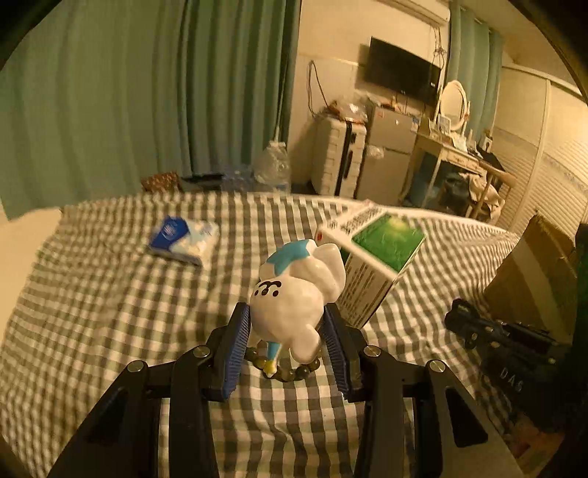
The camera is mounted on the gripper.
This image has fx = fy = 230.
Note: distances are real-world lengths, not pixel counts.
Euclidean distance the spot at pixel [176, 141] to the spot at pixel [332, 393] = 1.91 m
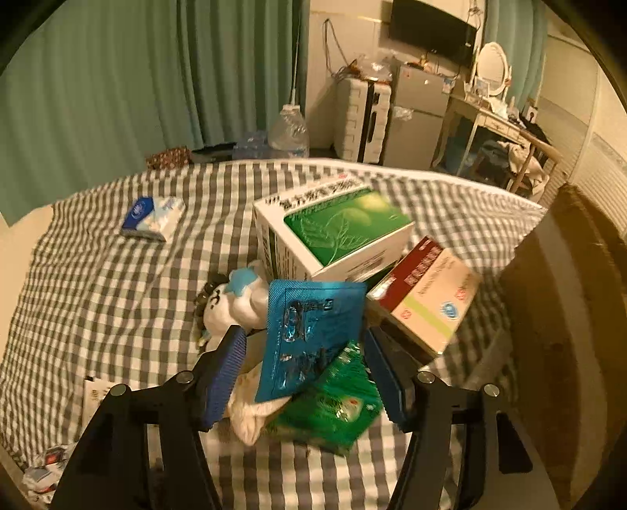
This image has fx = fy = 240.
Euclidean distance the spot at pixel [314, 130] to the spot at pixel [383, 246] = 1.78 m
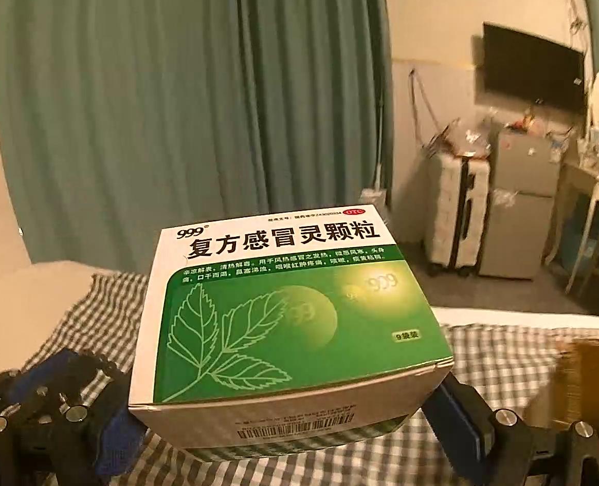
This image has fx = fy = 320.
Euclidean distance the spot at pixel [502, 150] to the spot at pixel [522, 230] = 0.43 m
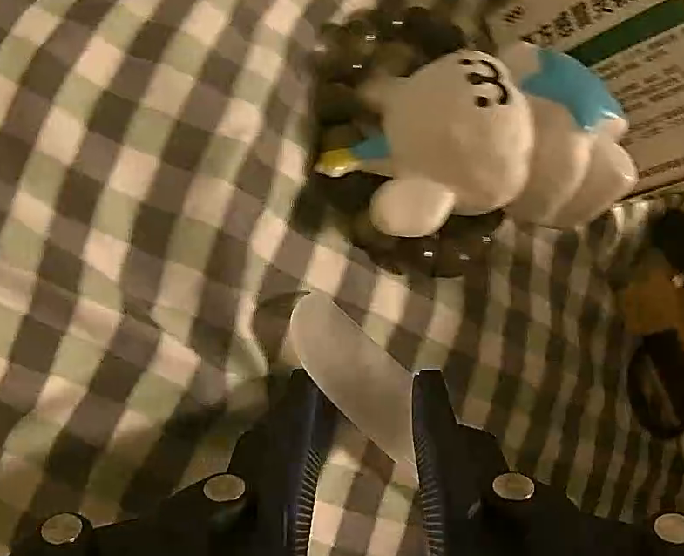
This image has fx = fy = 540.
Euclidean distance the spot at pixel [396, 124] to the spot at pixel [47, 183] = 0.08 m
